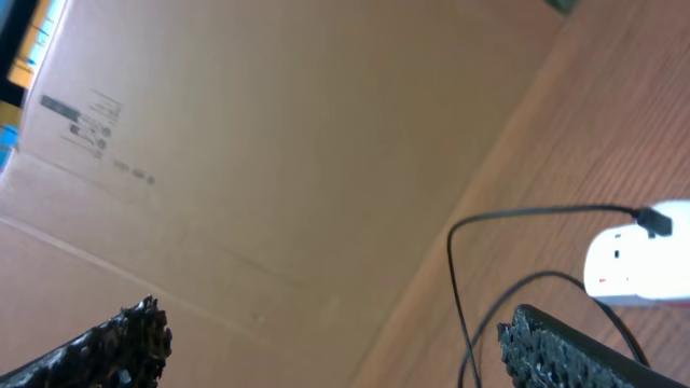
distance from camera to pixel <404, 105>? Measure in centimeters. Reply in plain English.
It's about 63.1 centimeters away.

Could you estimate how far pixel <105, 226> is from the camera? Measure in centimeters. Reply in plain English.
Maybe 64.3 centimeters.

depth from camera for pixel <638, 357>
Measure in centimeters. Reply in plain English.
Pixel <638, 357> sits about 26.1 centimeters away.

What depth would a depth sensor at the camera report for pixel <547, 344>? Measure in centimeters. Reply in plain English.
Depth: 7.8 centimeters.

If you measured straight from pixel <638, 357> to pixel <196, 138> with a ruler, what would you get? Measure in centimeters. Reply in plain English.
It comes to 64.4 centimeters.

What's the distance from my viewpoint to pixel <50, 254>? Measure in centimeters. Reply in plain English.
I'd say 64.6 centimeters.

